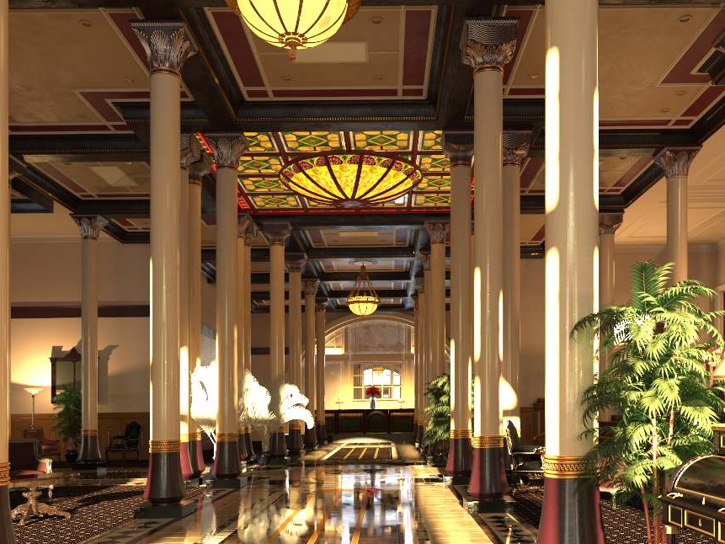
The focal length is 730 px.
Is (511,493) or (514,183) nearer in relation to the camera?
(511,493)

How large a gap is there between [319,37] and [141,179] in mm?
10338

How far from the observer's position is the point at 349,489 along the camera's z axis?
11240mm

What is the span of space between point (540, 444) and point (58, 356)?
14325 mm

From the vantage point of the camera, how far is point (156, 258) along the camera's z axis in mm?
9107

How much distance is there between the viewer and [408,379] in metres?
33.6

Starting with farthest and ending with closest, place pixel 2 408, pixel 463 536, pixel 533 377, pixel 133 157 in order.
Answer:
pixel 533 377
pixel 133 157
pixel 463 536
pixel 2 408

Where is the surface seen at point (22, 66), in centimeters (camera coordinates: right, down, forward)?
(-485, -282, 1139)

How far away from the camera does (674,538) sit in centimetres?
354

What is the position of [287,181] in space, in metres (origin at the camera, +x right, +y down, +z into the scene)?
(-1.55, -1.79, 15.69)

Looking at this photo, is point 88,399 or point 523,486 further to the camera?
point 88,399

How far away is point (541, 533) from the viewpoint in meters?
4.57

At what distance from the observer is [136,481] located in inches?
529

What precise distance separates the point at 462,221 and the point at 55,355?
13595 mm

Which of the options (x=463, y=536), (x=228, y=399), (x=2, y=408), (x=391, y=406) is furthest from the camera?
(x=391, y=406)

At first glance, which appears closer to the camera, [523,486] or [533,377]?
[523,486]

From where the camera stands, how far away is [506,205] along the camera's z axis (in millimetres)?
12610

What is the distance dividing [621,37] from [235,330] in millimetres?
7195

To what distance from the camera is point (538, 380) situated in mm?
22585

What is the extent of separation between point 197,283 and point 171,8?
5.31 m

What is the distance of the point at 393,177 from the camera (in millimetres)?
15081

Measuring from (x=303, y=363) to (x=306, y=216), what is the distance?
1620cm

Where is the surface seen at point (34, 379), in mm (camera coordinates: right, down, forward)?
(-9139, 3020, 20786)
